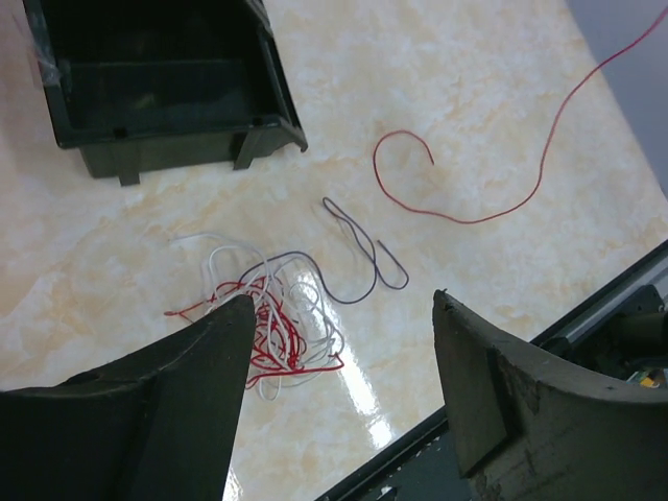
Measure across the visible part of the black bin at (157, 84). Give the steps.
True size ≈ 18.1 cm
Edge pixels: (46, 97), (280, 63)
Size in the image = √((280 − 46)² + (97 − 63)²) = 236 px
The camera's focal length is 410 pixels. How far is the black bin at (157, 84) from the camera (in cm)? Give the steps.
Distance from the camera = focal length × true size / size in the image = 410 × 18.1 / 236 = 31.4 cm
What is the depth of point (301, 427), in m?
0.331
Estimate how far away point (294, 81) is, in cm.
40.1
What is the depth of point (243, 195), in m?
0.355
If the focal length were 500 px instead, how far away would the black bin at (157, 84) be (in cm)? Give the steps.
Distance from the camera = focal length × true size / size in the image = 500 × 18.1 / 236 = 38.3 cm
